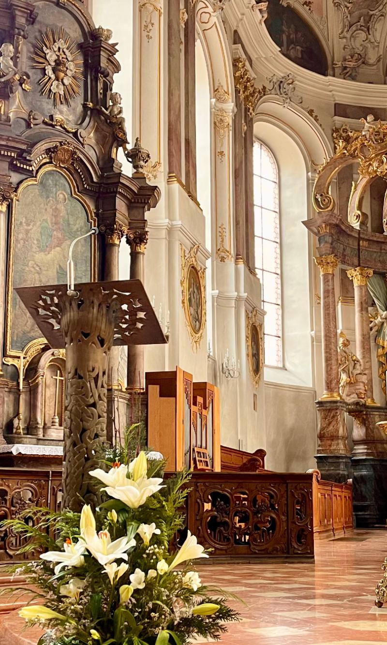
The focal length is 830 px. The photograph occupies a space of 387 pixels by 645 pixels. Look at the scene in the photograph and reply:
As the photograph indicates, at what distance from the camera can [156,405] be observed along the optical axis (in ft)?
35.9

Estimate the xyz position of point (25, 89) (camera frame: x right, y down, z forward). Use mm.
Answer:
(-2024, -2808, 10000)

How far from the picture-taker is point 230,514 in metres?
8.76

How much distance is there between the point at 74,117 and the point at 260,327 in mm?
9543

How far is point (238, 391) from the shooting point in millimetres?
17359

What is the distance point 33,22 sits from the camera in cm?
1031

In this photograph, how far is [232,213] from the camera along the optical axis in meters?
18.3

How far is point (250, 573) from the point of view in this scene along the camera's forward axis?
734cm

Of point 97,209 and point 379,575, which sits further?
point 97,209

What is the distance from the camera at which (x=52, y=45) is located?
34.7 feet

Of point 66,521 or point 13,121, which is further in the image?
point 13,121

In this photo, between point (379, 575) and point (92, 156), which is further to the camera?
point (92, 156)

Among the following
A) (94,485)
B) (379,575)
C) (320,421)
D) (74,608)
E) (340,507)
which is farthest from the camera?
(320,421)

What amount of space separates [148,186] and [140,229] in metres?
0.59

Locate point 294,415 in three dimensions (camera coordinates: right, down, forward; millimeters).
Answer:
(2590, 2386, 21219)

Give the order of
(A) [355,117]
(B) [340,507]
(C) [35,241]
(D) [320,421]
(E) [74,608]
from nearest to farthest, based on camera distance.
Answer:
(E) [74,608] < (C) [35,241] < (B) [340,507] < (D) [320,421] < (A) [355,117]

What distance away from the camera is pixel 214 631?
2387 millimetres

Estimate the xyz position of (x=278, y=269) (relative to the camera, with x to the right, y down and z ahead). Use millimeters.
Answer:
(2310, -1435, 22594)

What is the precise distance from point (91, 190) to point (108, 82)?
5.47 feet

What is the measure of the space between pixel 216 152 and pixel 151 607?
54.6 feet

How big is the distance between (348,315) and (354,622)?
17907mm

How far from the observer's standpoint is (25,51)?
10.3m

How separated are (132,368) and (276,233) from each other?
12.3 metres
